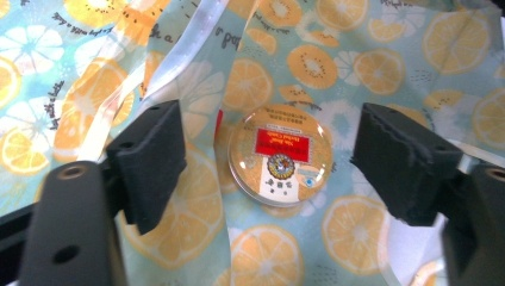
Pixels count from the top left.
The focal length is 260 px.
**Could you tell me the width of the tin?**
69 millimetres

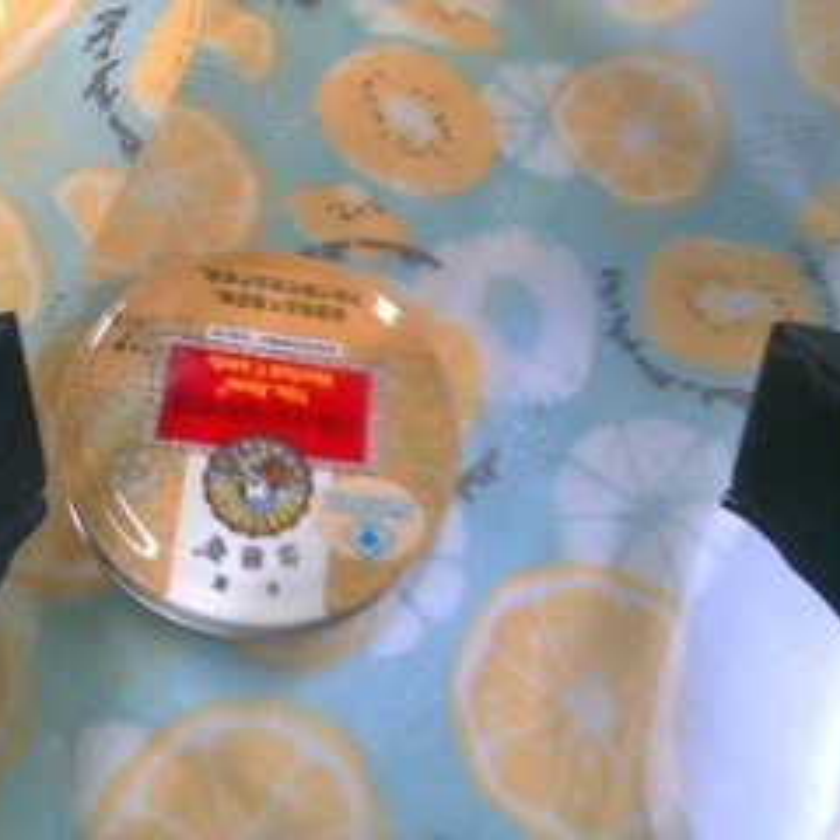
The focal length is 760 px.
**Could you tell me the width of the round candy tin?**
68 millimetres

